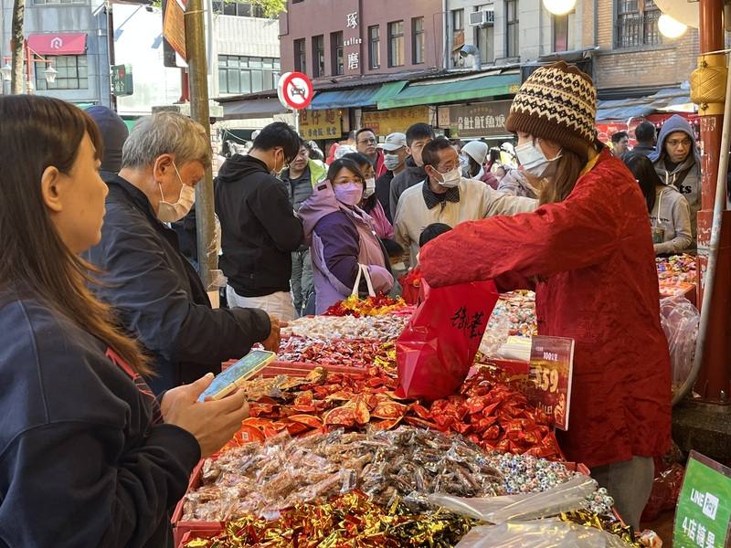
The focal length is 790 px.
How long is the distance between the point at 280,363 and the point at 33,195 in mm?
2445

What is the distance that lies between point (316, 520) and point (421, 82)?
23100 millimetres

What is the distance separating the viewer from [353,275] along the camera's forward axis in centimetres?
499

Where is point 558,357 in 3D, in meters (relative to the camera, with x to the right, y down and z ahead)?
(0.59, 0.25, 2.41)

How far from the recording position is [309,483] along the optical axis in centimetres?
213

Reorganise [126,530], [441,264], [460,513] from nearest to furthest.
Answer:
[126,530] → [460,513] → [441,264]

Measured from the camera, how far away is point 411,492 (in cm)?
201

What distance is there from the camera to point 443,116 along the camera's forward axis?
23375mm

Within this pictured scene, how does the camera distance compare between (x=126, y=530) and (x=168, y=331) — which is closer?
(x=126, y=530)

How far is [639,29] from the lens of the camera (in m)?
21.4

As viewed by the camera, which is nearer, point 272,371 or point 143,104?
point 272,371

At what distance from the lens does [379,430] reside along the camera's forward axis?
7.98ft

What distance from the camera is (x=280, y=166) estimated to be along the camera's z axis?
5.03m

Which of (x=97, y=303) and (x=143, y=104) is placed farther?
(x=143, y=104)

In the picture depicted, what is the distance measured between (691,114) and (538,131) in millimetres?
14161

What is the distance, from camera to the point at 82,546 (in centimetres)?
112

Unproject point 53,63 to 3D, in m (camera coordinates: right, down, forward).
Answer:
(-14.38, -9.71, 36.62)

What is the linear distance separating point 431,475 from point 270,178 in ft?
9.90

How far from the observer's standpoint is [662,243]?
20.7ft

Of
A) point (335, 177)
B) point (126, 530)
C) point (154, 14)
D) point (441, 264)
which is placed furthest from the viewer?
point (154, 14)

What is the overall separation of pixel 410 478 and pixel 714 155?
3166 mm

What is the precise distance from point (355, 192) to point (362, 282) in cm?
57

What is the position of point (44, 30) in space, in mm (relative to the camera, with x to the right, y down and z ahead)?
(-14983, -11359, 37062)
